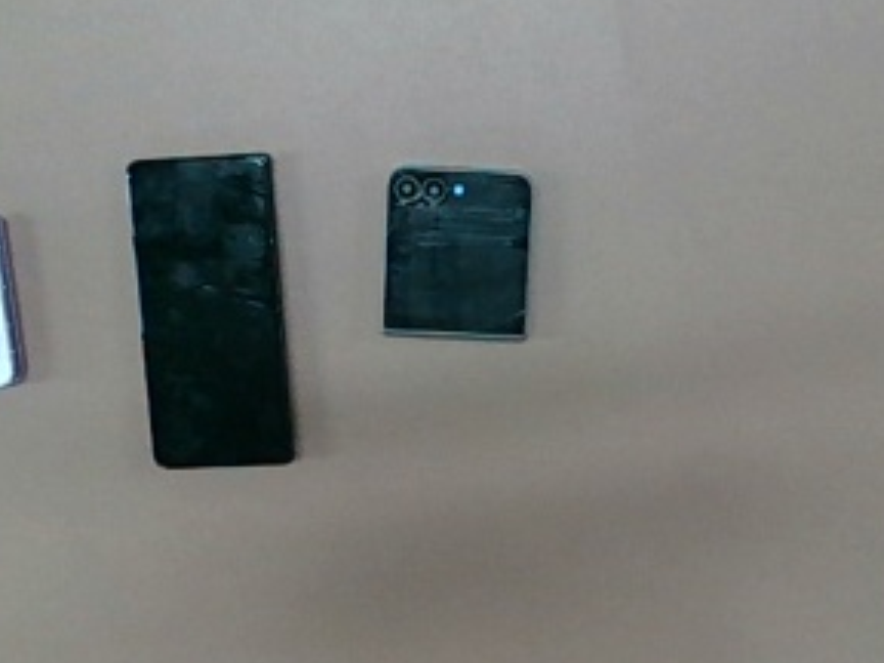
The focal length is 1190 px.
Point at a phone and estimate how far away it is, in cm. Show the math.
Location: (207, 210)
Edges: (198, 158), (224, 464)
Size in the image = sqrt((224 - 198)^2 + (464 - 158)^2) = 307 px
Real size: about 15.4 cm
Distance from the camera = focal length * real size / size in the image = 1190 * 15.4 / 307 = 59.7 cm
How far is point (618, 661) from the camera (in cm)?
63.8
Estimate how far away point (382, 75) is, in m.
0.58
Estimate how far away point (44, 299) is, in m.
0.60
